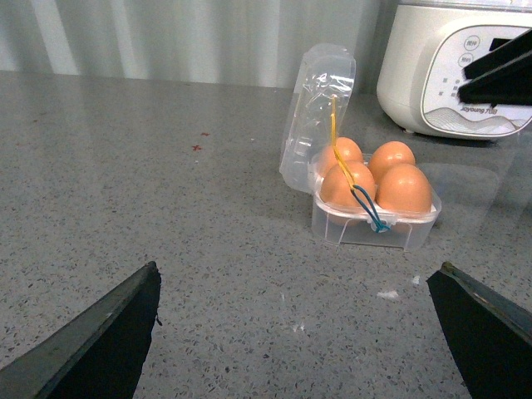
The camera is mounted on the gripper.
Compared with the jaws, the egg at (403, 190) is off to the right.
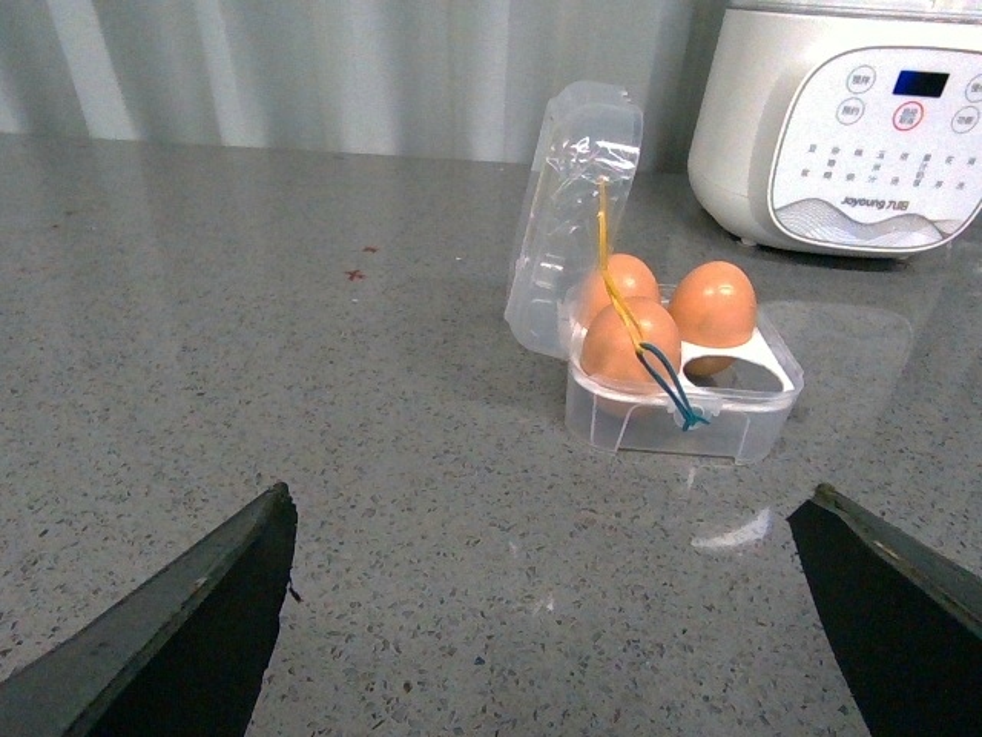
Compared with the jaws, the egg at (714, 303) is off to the right.
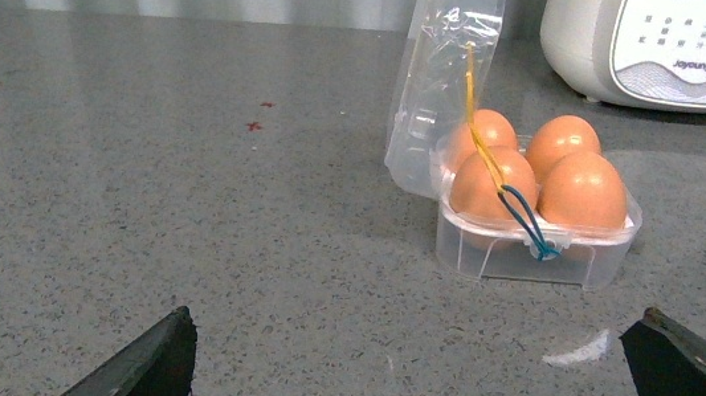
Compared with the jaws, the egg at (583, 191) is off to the right.
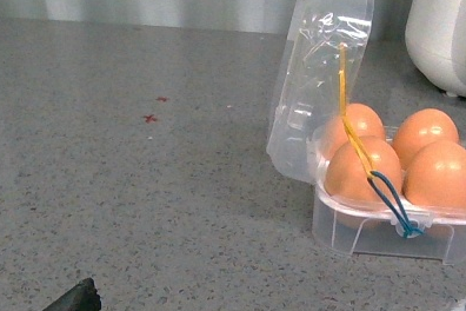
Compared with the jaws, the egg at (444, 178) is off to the right.
